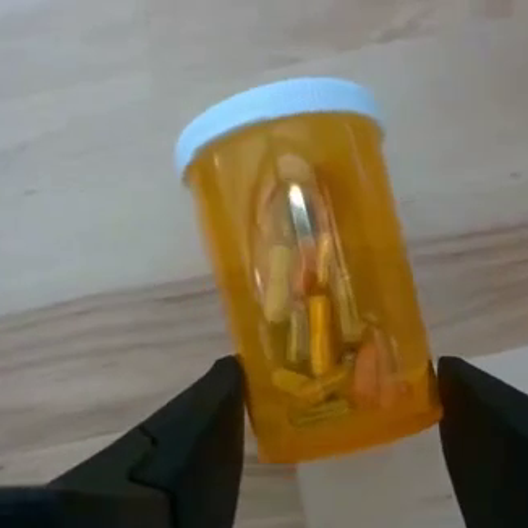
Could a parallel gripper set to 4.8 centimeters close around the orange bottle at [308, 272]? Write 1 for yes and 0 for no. 1
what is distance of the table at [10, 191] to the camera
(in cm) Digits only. 14.4
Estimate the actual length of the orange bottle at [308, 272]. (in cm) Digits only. 7.0
